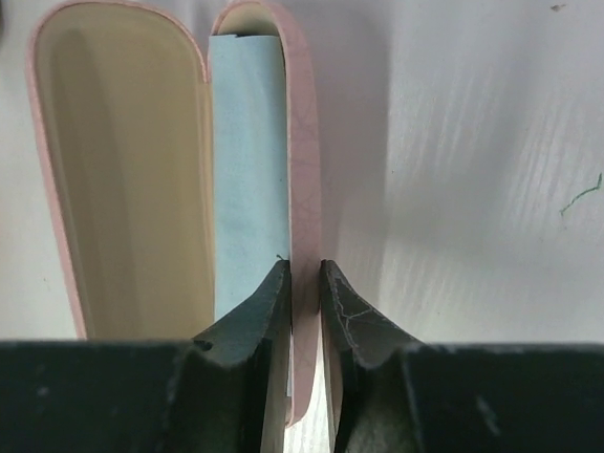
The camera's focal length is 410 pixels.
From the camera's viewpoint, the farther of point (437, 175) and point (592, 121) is point (437, 175).
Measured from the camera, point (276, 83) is 12.9 cm away.
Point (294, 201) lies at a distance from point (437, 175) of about 5.7 cm.
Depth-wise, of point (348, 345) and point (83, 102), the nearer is point (348, 345).
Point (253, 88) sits 13.2 cm from the camera.
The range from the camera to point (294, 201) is 12.5 cm.
